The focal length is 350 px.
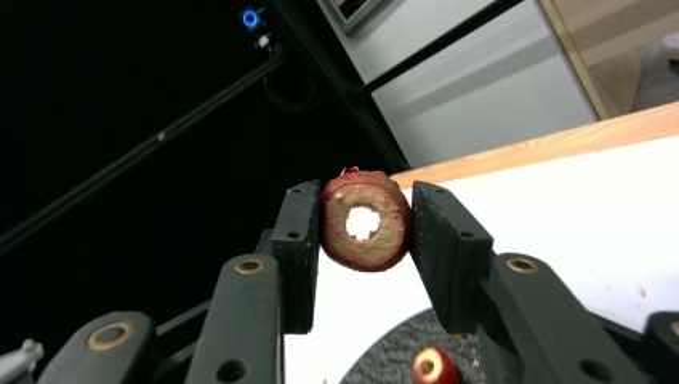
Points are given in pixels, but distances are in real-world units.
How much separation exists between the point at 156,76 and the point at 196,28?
10.51 inches

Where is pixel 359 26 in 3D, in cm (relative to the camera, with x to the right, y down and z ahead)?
(10.0, -79.7, 167.1)

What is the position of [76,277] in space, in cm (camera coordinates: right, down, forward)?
(-87.4, 28.7, 114.8)

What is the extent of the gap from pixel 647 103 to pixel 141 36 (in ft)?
6.47

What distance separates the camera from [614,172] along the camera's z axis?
0.29m

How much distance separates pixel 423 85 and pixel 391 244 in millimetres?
1681

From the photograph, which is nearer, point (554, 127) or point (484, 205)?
point (484, 205)

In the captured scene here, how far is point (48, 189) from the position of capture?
1.11 m

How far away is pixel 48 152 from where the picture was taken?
1117mm

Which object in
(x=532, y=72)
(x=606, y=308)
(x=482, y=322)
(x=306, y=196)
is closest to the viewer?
(x=482, y=322)

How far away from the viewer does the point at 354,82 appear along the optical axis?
1634 mm

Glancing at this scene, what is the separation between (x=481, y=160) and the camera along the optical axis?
19.72 inches

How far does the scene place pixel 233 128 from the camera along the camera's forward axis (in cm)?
146.5

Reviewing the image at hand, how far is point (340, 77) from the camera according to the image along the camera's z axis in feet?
5.20

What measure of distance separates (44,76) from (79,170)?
31.8 cm

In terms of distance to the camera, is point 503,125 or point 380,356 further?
point 503,125

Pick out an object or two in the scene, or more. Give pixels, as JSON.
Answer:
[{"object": "cored ring", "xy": [365, 231]}]

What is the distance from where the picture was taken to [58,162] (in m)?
1.13
